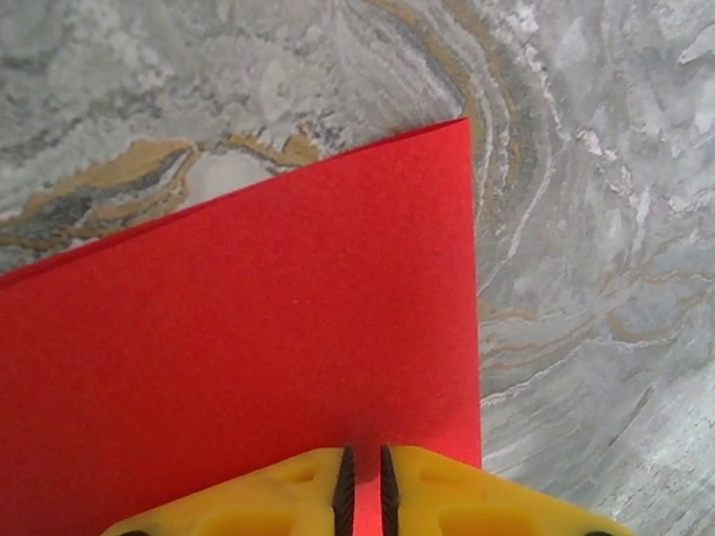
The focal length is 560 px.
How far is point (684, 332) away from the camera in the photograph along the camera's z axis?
0.577 ft

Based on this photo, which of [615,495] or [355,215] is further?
[615,495]

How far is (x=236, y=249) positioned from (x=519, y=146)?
0.056 m

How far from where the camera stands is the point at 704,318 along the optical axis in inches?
7.21

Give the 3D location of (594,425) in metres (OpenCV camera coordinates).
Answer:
(0.065, 0.043, 0.154)

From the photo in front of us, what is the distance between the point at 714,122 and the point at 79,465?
159mm

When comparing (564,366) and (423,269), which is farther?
(564,366)

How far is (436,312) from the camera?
0.091 metres

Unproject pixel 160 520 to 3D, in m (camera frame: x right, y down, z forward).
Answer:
(-0.023, 0.029, 0.065)

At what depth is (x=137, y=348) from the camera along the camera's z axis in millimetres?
63

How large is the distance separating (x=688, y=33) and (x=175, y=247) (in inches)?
4.74

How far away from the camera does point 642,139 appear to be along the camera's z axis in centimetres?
12.3

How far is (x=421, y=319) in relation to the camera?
0.090 meters

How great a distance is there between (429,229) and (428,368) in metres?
0.025

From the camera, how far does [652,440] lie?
189 mm

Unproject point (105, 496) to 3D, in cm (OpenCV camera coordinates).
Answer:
(-3.0, 2.7, 6.7)

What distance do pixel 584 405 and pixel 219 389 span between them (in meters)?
0.109

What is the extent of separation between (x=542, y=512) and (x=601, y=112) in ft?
0.257

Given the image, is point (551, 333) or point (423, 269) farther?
point (551, 333)

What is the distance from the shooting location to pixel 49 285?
0.183 feet

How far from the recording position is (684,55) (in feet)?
0.404

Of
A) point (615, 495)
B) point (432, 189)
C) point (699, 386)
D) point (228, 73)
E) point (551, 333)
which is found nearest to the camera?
point (228, 73)

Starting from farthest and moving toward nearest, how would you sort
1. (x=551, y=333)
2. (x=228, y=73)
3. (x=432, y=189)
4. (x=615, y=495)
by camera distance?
(x=615, y=495) → (x=551, y=333) → (x=432, y=189) → (x=228, y=73)
